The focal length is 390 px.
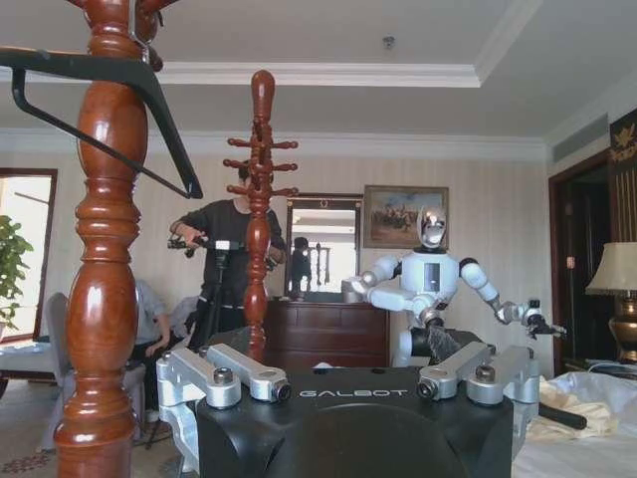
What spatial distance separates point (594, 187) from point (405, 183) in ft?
5.556

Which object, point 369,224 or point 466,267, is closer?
point 466,267

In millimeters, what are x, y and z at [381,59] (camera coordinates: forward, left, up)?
(2807, -434, 1332)

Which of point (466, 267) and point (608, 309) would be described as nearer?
point (466, 267)

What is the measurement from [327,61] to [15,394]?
373.3 cm

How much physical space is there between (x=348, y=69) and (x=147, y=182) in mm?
2309

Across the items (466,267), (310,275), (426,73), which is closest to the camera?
(466,267)

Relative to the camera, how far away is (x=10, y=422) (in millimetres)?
2682

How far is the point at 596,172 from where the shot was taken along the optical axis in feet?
10.767

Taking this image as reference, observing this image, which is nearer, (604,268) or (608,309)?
(604,268)

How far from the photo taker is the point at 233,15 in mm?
2388

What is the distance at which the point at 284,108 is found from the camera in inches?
131.63

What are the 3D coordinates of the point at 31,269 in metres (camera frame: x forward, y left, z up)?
(4.048, 3.024, -0.259)

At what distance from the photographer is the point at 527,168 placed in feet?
12.519

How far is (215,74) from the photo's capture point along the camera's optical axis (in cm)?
293.7

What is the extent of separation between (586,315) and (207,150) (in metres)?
3.875

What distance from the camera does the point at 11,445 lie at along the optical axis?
91.69 inches

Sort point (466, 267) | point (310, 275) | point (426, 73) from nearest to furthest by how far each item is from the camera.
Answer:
point (466, 267), point (426, 73), point (310, 275)

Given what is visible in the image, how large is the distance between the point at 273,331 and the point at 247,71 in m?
2.065

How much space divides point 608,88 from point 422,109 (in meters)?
1.341

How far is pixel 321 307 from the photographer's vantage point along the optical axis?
10.769 feet

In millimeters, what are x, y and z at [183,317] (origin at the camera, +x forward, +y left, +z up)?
(3465, 1219, -644)

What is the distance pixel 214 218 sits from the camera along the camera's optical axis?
228.1 cm
